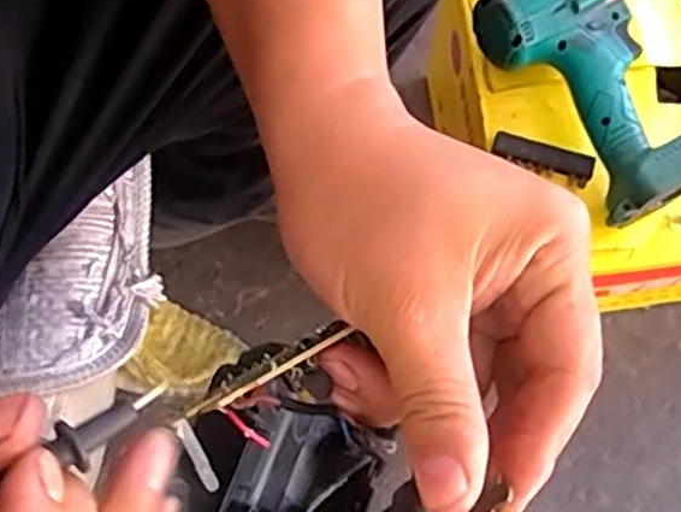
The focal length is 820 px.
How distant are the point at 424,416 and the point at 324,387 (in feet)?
0.123

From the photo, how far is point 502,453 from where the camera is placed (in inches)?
9.05

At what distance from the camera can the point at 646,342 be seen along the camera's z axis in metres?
0.773

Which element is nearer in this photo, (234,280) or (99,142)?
(99,142)

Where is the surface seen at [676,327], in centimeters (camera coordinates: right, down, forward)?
(31.6, 6.7, 77.1)

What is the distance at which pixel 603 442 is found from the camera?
2.429 feet

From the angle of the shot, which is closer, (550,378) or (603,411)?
(550,378)

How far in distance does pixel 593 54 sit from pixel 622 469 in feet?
1.231

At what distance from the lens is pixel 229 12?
29.1 cm

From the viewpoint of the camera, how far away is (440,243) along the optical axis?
8.91 inches

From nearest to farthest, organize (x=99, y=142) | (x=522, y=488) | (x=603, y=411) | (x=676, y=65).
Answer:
(x=522, y=488)
(x=99, y=142)
(x=676, y=65)
(x=603, y=411)

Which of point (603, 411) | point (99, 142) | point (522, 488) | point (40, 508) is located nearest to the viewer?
point (40, 508)

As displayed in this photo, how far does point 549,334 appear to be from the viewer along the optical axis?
0.230 meters

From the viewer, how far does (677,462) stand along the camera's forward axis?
73.8 cm

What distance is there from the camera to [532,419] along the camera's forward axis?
8.98 inches

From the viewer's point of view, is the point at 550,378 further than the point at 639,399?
No

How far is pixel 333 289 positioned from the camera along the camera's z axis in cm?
23.7

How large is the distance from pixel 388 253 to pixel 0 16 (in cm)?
23.5

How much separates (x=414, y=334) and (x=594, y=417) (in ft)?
1.896

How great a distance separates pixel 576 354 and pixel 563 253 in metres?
0.028

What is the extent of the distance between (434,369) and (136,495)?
88 millimetres

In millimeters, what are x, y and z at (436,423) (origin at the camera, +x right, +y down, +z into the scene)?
(26, 45, 220)

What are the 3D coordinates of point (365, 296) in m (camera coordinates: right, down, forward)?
(0.007, 0.012, 0.230)
